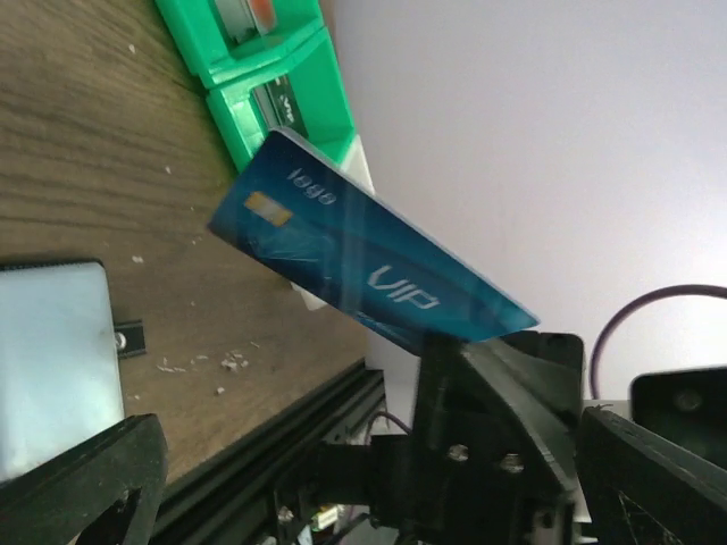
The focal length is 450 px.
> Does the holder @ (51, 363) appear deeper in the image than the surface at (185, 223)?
No
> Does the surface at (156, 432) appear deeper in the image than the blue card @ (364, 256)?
No
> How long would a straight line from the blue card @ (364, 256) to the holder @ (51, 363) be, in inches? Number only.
7.6
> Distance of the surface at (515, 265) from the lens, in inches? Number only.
28.9
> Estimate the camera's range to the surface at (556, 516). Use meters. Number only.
0.174
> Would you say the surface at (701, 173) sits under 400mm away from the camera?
No
